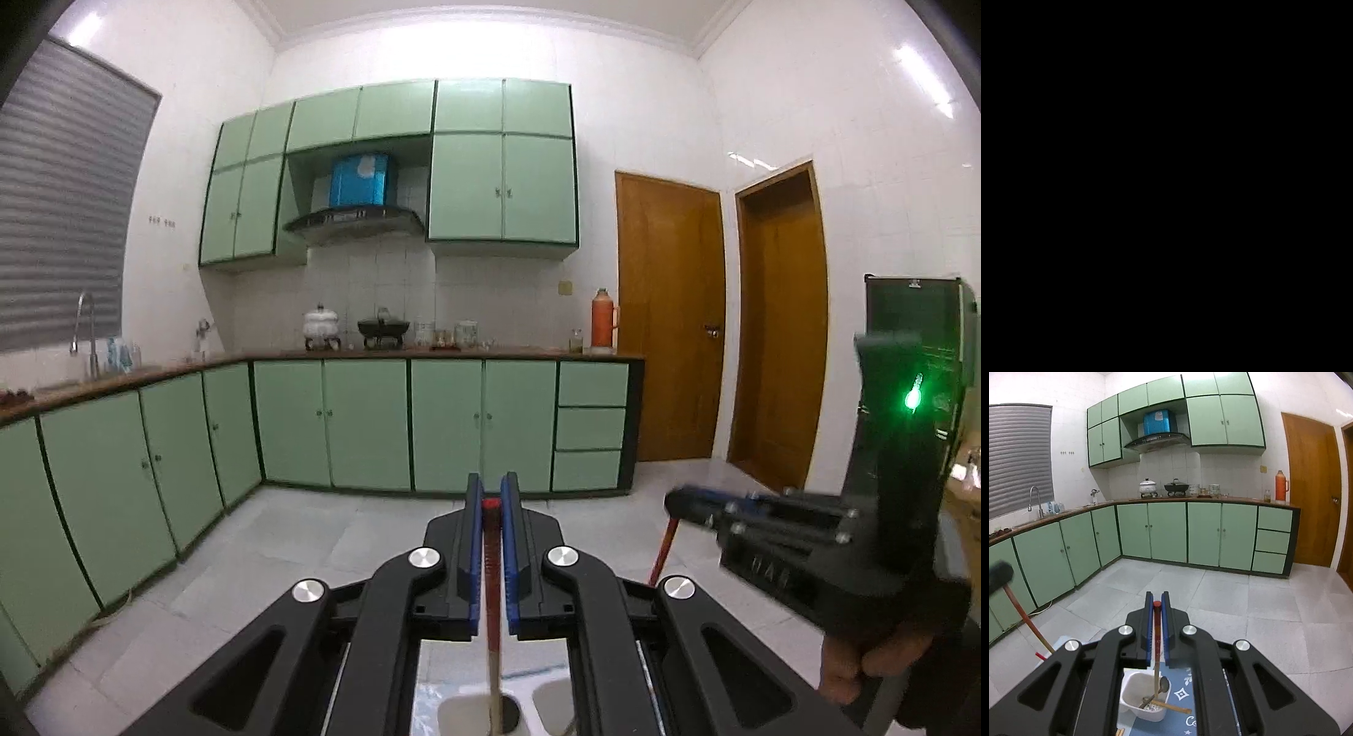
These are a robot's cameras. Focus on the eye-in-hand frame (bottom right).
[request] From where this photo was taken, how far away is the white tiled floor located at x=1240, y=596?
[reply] Seen from the camera, the white tiled floor located at x=1240, y=596 lies at a depth of 142.3 cm.
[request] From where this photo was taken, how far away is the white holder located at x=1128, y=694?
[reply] Seen from the camera, the white holder located at x=1128, y=694 lies at a depth of 21.2 cm.
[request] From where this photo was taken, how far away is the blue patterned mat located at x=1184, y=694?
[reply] Seen from the camera, the blue patterned mat located at x=1184, y=694 lies at a depth of 28.9 cm.
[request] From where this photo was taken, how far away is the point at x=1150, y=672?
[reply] Seen from the camera, the point at x=1150, y=672 lies at a depth of 24.7 cm.
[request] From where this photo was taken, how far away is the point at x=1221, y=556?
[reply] Seen from the camera, the point at x=1221, y=556 lies at a depth of 180.7 cm.
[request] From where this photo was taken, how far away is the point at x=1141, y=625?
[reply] Seen from the camera, the point at x=1141, y=625 lies at a depth of 8.4 cm.
